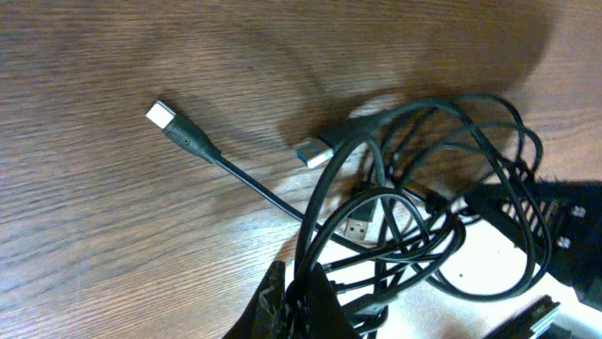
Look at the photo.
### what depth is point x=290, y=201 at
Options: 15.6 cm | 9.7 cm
15.6 cm

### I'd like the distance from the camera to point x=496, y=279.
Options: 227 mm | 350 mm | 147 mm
350 mm

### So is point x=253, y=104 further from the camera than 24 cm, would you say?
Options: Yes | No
No

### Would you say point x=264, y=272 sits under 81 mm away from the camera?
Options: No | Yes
No

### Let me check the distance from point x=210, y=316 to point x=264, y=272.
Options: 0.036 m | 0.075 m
0.036 m

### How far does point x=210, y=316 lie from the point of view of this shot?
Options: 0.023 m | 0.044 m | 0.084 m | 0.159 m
0.159 m

